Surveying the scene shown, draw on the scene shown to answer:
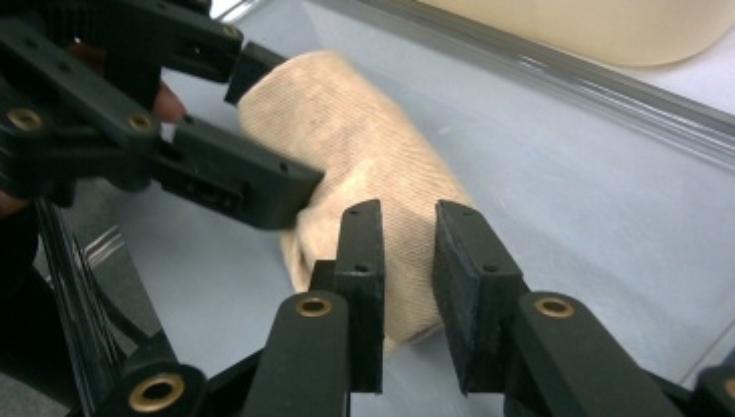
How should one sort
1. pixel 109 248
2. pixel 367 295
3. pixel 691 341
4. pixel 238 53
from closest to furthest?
pixel 367 295, pixel 691 341, pixel 238 53, pixel 109 248

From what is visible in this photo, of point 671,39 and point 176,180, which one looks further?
point 671,39

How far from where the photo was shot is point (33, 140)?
0.093 metres

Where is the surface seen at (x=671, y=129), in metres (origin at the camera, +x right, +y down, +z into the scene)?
(0.097, -0.025, 0.138)

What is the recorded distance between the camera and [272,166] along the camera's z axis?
0.110 metres

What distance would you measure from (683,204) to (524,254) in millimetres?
46

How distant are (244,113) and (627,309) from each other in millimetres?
114

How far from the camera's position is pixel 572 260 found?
12.3 cm

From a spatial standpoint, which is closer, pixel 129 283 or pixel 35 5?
pixel 35 5

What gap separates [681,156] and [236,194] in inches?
5.22

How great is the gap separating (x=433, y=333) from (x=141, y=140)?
0.299 feet

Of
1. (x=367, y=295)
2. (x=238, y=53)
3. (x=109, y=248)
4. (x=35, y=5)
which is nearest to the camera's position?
(x=367, y=295)

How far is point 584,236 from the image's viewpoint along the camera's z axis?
0.414 feet

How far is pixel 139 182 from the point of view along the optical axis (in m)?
0.113

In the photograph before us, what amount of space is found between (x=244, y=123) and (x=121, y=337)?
0.303ft

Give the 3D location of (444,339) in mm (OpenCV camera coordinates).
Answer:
(21, 36, 121)

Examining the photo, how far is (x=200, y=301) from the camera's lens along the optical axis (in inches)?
6.08

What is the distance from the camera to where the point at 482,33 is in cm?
19.1

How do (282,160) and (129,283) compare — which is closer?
(282,160)

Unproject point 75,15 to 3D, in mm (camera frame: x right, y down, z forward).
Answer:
(-91, -61, 137)

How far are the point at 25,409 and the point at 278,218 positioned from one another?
3.549 ft

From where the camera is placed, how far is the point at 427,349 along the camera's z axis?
0.121 metres

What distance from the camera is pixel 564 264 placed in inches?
4.84
